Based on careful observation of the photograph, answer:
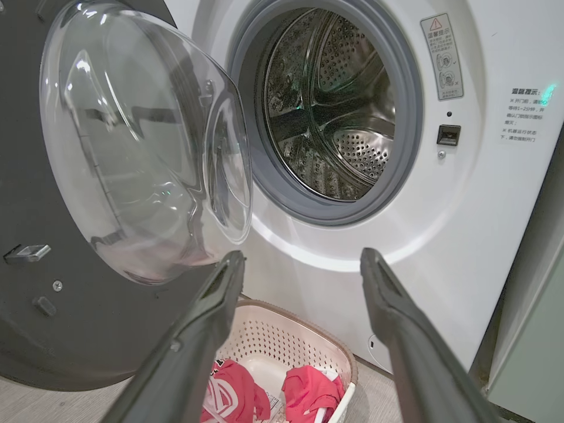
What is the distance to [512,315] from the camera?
36.4 cm

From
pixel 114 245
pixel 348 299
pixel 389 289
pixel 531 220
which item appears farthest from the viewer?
pixel 348 299

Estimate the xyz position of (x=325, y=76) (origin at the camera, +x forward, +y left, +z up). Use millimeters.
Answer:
(770, -118, 365)

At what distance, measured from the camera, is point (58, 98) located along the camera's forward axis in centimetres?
18.6

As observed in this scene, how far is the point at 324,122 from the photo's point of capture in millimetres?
807

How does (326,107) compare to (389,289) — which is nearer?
(389,289)

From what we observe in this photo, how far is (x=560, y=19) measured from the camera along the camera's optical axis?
206 millimetres

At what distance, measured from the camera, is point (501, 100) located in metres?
0.255

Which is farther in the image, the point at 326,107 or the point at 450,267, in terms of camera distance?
the point at 326,107

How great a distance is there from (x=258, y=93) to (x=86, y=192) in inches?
15.79

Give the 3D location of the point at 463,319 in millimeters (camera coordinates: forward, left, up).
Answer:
(384, -255, -152)

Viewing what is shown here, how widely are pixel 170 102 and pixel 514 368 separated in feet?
1.785

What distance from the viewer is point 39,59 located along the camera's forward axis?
0.178 metres

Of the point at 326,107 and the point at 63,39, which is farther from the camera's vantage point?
the point at 326,107

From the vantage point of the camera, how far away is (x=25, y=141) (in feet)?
0.565

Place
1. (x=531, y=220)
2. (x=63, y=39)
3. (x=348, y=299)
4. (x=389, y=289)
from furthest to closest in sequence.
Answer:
1. (x=348, y=299)
2. (x=531, y=220)
3. (x=63, y=39)
4. (x=389, y=289)

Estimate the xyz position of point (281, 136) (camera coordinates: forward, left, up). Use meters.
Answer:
(0.666, -0.001, 0.171)

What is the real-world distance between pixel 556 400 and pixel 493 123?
1.301 ft

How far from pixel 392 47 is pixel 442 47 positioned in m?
0.052

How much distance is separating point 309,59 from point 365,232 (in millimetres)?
507

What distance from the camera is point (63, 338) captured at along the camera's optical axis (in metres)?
0.197

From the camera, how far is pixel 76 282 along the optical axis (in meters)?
0.205

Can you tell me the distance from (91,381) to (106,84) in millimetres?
221
